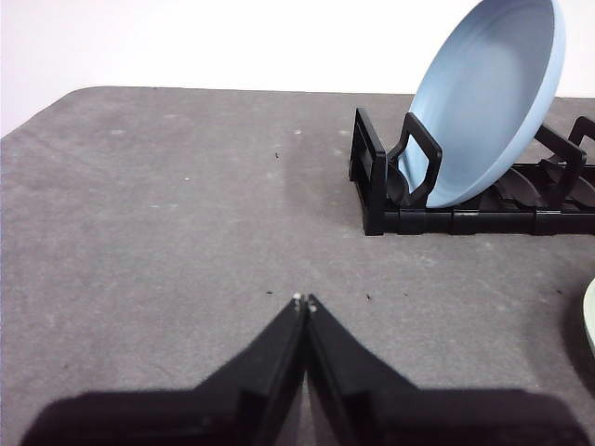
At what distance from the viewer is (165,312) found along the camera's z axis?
28.7 centimetres

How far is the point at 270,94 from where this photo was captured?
2.321ft

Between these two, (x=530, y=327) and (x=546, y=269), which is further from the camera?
(x=546, y=269)

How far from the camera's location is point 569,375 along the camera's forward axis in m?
0.257

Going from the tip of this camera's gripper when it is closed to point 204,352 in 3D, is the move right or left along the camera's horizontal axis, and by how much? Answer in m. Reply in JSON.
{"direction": "left", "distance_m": 0.061}

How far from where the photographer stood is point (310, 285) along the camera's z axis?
315mm

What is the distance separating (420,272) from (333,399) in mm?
267

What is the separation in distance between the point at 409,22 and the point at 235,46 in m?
0.287

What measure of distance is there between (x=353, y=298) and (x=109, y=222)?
0.225 metres

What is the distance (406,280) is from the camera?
32.5 centimetres

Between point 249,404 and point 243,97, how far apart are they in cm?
67.5

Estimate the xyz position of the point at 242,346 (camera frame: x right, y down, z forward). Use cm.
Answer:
(-3.9, 7.7, 26.6)

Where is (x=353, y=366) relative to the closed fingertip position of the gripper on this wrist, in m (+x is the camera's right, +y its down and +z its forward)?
(0.010, 0.002, -0.047)

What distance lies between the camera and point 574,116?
0.671 m

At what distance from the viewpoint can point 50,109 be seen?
611 millimetres

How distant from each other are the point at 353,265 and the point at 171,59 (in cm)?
53.9

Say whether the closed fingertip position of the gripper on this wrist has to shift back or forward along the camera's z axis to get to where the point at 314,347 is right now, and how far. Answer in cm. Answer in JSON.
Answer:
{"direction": "back", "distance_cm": 3.4}

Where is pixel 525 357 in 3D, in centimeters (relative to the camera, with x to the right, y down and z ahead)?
(13.9, 8.4, 26.7)

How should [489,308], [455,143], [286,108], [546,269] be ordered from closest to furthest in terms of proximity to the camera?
[489,308], [546,269], [455,143], [286,108]

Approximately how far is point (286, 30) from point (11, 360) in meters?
0.607

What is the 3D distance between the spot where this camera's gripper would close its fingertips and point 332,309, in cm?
16.8

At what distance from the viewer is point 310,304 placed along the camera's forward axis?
0.122m

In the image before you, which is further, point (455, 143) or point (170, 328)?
point (455, 143)

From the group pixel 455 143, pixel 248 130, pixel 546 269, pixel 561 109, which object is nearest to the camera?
pixel 546 269

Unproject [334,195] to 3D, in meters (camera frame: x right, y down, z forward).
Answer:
(0.031, -0.029, 0.432)

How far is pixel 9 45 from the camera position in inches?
26.37
